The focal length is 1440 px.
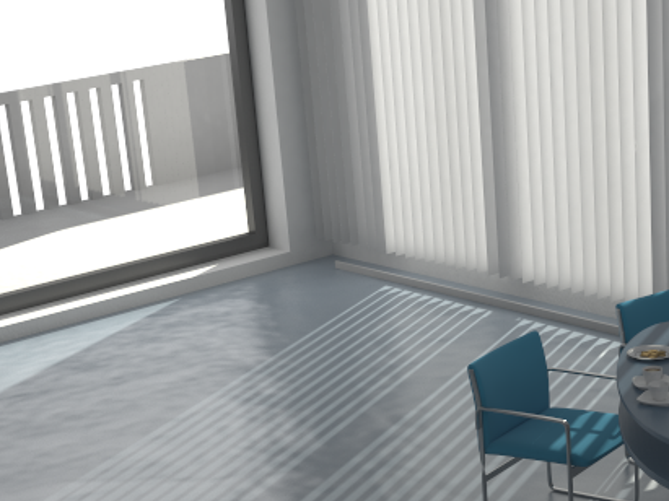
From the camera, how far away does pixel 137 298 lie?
385 inches

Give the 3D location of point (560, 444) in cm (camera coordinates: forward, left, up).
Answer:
(563, -86, -75)

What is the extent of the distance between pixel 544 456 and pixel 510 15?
3.59 meters

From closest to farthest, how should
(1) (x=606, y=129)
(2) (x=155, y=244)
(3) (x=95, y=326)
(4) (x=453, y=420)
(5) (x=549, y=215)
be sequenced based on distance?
(4) (x=453, y=420) < (1) (x=606, y=129) < (5) (x=549, y=215) < (3) (x=95, y=326) < (2) (x=155, y=244)

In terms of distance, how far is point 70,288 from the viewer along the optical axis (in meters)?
9.74

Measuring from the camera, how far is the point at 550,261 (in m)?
8.69

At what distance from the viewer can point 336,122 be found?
10.1m

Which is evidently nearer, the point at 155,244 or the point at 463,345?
the point at 463,345

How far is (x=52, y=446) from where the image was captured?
7226mm

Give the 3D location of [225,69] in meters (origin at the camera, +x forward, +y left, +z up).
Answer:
(10.34, 0.78, 1.28)

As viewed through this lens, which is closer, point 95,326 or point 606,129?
point 606,129

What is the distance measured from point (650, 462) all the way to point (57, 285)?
19.5 ft

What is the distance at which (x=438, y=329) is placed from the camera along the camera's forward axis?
8.65 metres

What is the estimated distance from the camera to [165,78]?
33.0 ft

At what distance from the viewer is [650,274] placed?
816 centimetres

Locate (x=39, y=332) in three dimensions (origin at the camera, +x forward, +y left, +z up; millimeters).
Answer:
(9349, 1933, -535)

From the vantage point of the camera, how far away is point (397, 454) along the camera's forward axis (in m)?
6.75

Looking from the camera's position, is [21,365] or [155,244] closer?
[21,365]

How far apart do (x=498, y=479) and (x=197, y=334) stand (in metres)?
3.09

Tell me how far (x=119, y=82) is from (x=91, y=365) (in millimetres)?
2247

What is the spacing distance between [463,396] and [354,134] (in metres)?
2.98

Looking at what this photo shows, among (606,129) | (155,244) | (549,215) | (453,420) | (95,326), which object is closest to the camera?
(453,420)

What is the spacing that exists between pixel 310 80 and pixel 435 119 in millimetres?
1314
